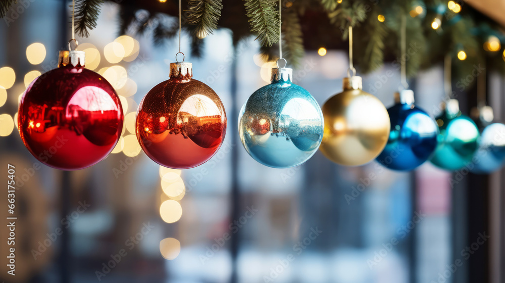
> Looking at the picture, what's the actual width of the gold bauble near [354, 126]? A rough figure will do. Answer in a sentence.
The breadth of the gold bauble near [354, 126] is about 0.06 m.
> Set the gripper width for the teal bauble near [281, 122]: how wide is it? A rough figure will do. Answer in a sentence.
The teal bauble near [281, 122] is approximately 0.07 m in width.
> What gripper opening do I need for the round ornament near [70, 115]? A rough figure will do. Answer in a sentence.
The estimated width of the round ornament near [70, 115] is 0.08 m.
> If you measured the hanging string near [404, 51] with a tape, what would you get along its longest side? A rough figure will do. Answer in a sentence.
The longest side of the hanging string near [404, 51] is approximately 0.09 m.
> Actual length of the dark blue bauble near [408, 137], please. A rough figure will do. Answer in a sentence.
At its longest, the dark blue bauble near [408, 137] measures roughly 0.08 m.
